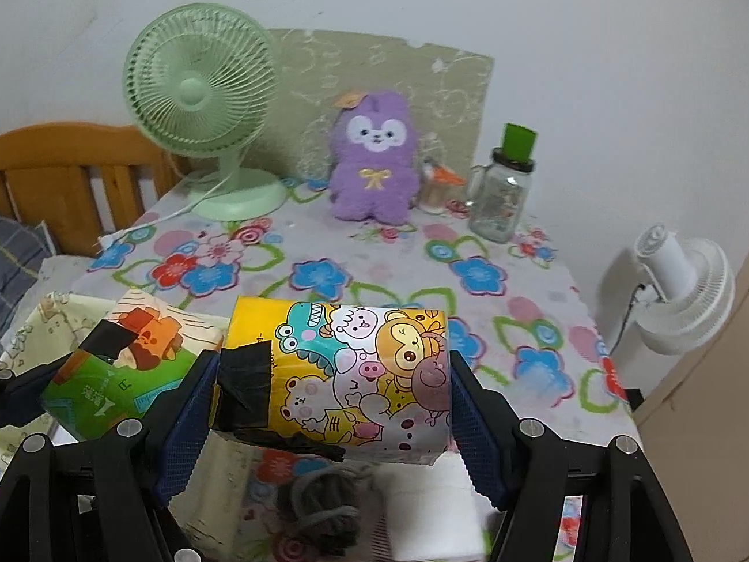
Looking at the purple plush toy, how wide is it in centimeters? 12.4 cm
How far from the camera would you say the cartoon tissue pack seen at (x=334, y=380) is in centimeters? 10.2 cm
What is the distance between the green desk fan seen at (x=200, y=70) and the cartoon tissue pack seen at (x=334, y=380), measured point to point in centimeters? 40.2 cm
